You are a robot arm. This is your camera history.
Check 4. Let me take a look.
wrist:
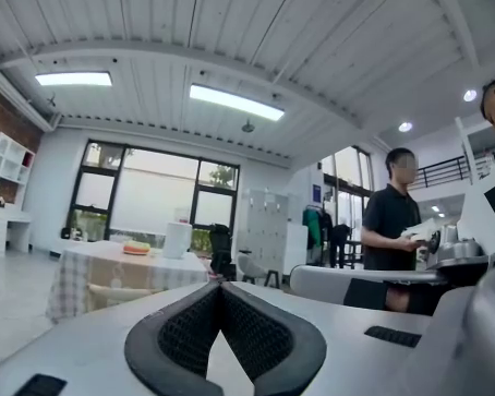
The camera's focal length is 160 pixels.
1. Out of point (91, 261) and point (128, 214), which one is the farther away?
Point (128, 214).
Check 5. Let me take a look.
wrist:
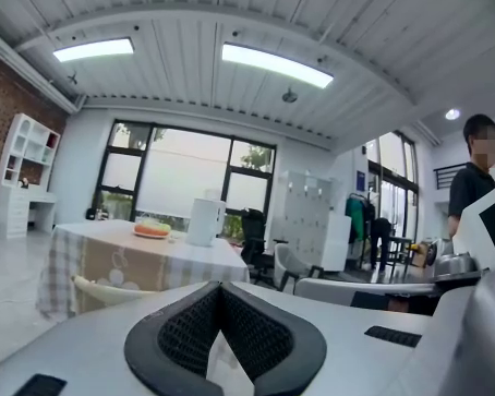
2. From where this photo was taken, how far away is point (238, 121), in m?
Roughly 2.92 metres.
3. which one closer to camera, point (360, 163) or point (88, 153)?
Point (88, 153).
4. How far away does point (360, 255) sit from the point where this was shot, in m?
Roughly 3.02 metres.
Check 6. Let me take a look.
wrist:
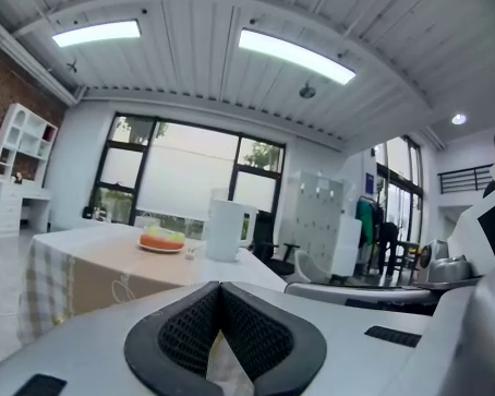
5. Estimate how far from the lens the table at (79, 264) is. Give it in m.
Roughly 0.26 metres.
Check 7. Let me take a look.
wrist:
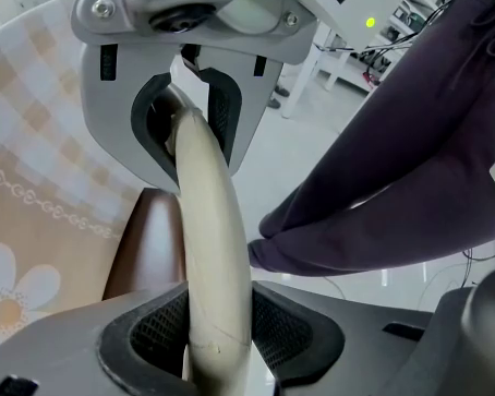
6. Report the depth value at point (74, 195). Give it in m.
Roughly 0.18 metres.
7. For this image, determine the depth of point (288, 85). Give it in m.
Roughly 1.29 metres.
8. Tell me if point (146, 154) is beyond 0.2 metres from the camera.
No.
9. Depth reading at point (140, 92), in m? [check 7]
Roughly 0.06 metres.
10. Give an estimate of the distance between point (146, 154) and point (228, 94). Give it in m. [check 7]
Roughly 0.06 metres.
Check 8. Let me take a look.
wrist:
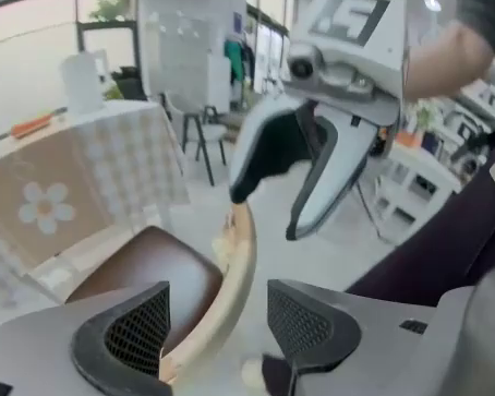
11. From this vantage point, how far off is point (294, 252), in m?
Roughly 1.02 metres.
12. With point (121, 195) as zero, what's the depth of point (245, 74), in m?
Roughly 2.66 metres.
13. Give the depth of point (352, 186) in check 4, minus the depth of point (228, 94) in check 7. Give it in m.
5.40 metres.
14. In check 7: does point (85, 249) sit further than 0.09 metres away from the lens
Yes.
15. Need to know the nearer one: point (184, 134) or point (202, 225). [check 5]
Point (202, 225).
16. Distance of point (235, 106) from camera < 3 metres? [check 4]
Yes.
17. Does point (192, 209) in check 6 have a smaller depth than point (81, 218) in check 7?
No.
